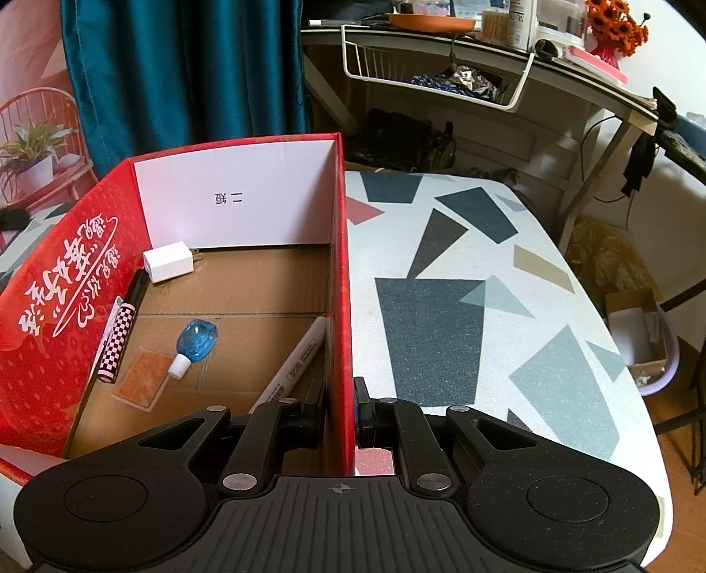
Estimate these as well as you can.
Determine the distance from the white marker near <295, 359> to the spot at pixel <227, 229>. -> 17.2 cm
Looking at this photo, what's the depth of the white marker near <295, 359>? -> 24.6 cm
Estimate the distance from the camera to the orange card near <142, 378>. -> 23.7 cm
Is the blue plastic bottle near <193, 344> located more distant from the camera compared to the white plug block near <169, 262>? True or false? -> False
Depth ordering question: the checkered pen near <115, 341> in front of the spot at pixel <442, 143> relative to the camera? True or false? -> True
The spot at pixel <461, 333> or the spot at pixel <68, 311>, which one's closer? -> The spot at pixel <68, 311>
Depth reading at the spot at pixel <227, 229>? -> 33.2 cm
